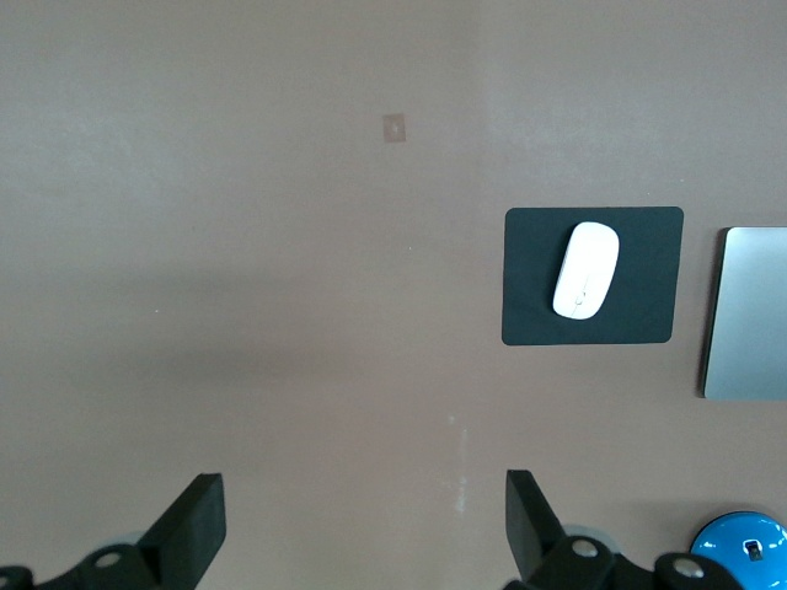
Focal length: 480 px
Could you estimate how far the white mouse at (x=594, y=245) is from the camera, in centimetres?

Approximately 52.8 centimetres.

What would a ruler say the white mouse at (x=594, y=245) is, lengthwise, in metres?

Roughly 0.113 metres.

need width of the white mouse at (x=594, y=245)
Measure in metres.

About 0.059 metres, judging by the image.

